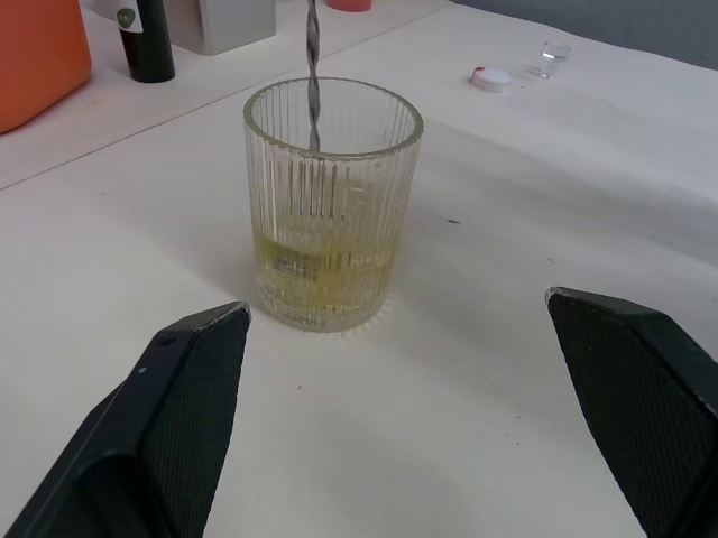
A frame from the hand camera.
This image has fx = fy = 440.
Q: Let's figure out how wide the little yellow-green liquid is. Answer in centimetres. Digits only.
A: 6.0
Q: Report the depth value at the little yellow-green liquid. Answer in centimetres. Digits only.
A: 17.9
